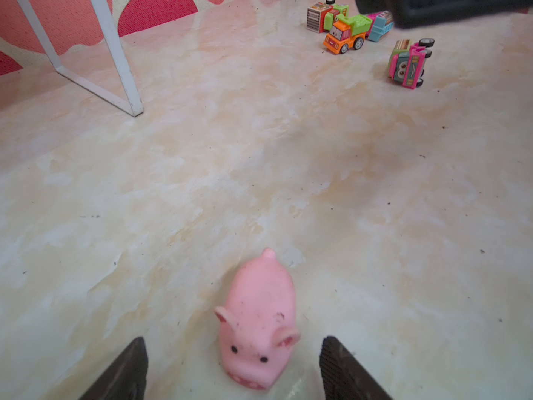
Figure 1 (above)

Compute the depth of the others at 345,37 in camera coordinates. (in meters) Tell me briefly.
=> 0.323 m.
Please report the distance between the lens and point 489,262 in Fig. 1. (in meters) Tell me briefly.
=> Estimated at 0.147 m.
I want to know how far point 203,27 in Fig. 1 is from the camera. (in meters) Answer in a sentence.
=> The camera is 0.428 m from point 203,27 in Fig. 1.
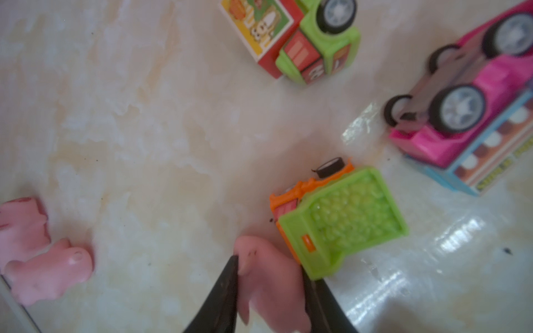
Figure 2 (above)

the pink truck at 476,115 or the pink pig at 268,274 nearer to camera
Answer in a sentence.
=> That's the pink truck.
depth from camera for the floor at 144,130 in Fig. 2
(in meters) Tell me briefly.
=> 0.123 m from the camera.
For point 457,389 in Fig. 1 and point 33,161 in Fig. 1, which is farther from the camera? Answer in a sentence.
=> Point 33,161 in Fig. 1 is the more distant one.
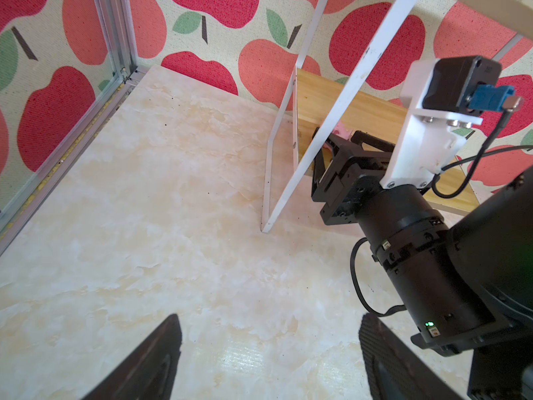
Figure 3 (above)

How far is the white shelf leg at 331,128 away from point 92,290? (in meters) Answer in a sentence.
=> That's roughly 0.327 m.
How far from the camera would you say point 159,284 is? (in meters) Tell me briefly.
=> Close to 0.304 m.
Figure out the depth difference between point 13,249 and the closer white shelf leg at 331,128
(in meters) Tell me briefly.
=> About 0.075 m further away.
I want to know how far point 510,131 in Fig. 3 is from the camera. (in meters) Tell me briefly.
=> Depth: 0.539 m.
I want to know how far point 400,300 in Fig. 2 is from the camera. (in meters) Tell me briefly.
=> Roughly 0.089 m from the viewpoint.
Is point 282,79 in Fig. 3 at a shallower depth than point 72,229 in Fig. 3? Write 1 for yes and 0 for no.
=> 0
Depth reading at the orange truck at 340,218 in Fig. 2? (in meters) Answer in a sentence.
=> The camera is 0.067 m from the orange truck at 340,218 in Fig. 2.
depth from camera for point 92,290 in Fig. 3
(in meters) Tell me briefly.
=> 0.281 m from the camera.
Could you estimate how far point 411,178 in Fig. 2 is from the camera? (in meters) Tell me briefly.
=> 0.084 m.
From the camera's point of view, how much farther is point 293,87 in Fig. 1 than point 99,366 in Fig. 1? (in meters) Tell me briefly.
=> Approximately 0.175 m.
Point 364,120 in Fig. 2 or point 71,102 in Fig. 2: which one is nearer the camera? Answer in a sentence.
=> I'd say point 364,120 in Fig. 2.
